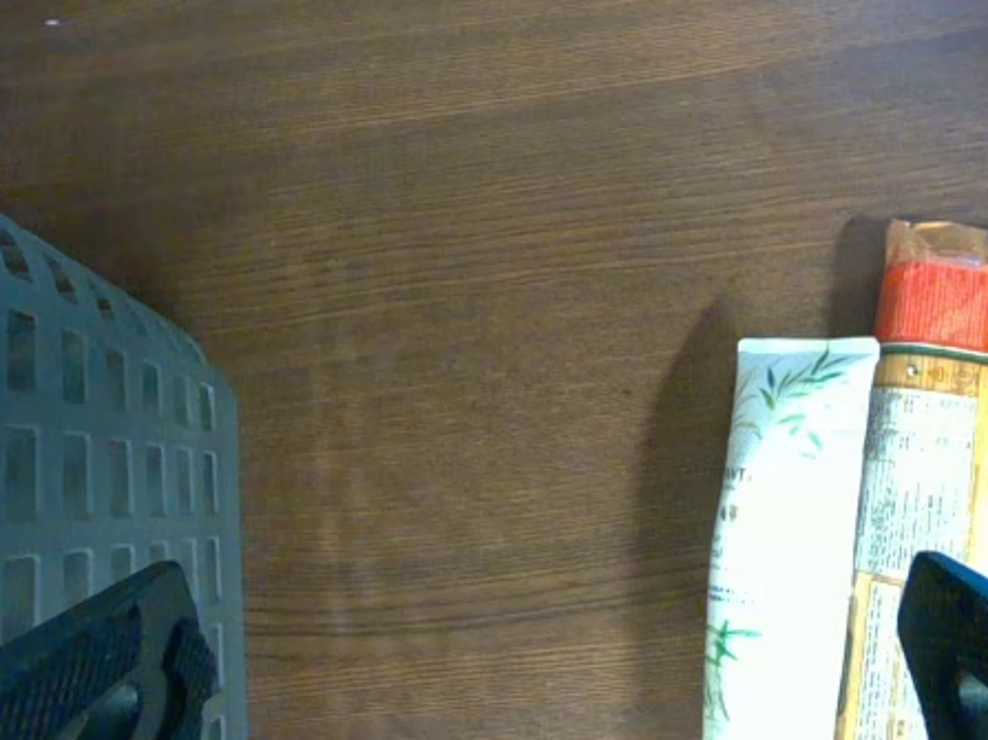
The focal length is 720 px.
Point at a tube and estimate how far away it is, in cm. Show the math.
Position in the image: (783, 540)
Opposite edges: (716, 530), (852, 546)
Span in pixels = sqrt((852 - 716)^2 + (546 - 530)^2) = 137 px
True span: about 5.6 cm
Depth = focal length * true span / span in pixels = 720 * 5.6 / 137 = 29.4 cm
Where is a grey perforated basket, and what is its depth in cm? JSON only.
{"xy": [43, 460], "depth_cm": 21.3}
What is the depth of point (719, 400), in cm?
35.3
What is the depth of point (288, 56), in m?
0.43
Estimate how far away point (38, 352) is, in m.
0.22
